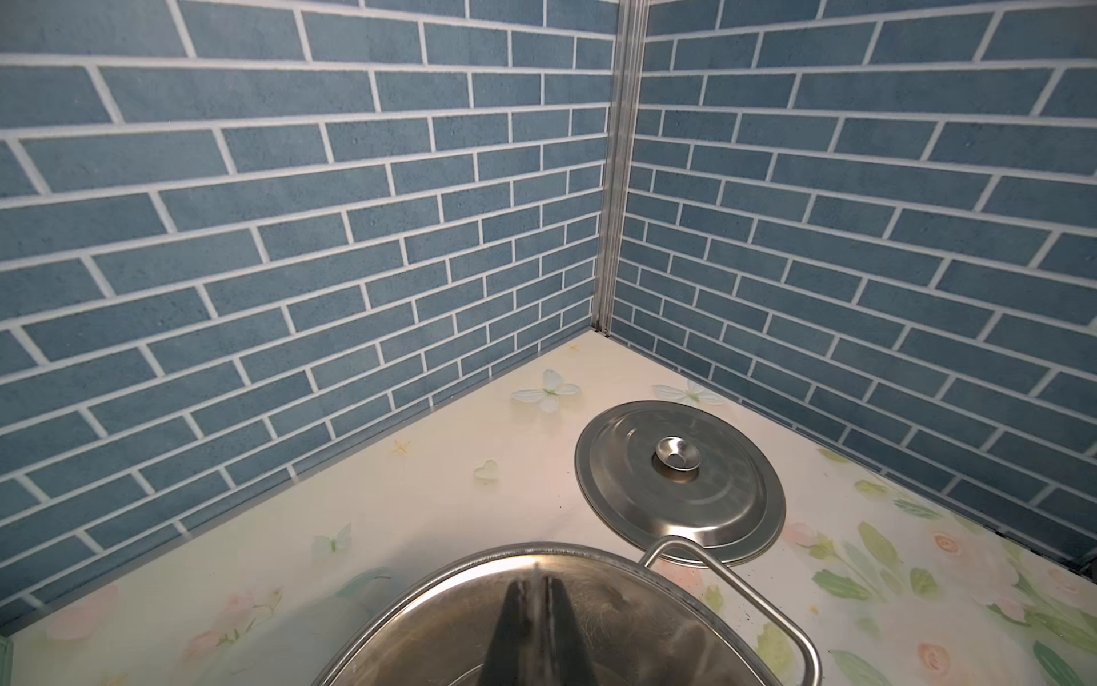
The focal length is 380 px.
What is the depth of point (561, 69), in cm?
54.1
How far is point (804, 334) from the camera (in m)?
0.57
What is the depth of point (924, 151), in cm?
42.0
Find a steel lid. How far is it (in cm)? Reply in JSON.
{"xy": [672, 473], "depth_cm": 48.9}
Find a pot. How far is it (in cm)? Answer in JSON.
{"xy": [657, 639], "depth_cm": 22.9}
